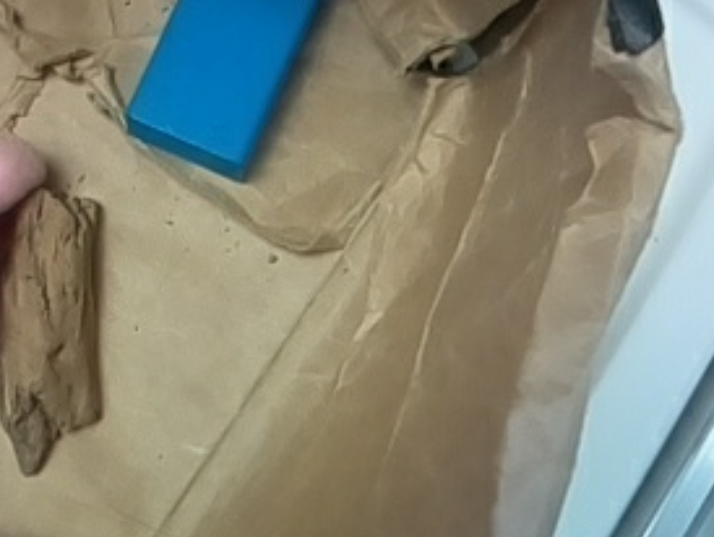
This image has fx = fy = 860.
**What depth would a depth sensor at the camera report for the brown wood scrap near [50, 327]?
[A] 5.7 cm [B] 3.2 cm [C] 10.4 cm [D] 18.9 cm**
[D]

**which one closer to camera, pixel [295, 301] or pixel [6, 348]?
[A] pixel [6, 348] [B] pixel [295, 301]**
[A]

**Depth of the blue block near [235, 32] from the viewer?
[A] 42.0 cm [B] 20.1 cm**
[B]

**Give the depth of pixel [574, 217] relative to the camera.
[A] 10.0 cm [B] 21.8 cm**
[A]

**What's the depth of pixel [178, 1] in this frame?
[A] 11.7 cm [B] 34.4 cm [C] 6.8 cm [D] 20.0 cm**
[D]

